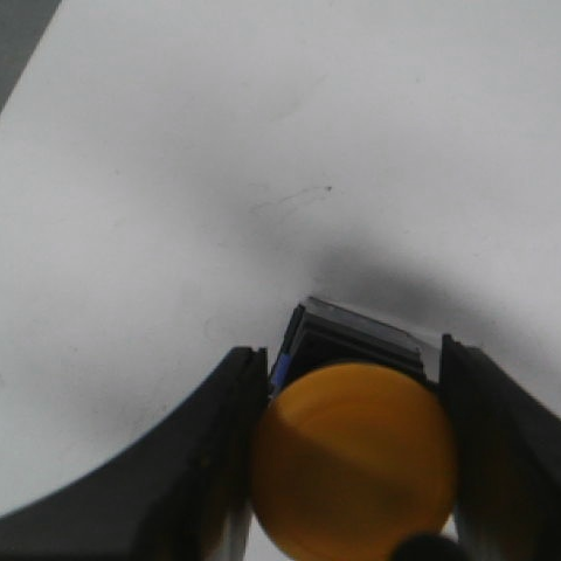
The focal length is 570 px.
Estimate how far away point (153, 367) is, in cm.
17.3
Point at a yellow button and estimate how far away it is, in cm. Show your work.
Position in the image: (354, 461)
Endpoints: (251, 462), (455, 462)
Apparent size = 455 − 251 = 204 px
Physical size ≈ 3.7 cm
Depth = focal length × physical size / apparent size = 570 × 3.7 / 204 = 10.3 cm
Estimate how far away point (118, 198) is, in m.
0.168
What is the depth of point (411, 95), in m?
0.170
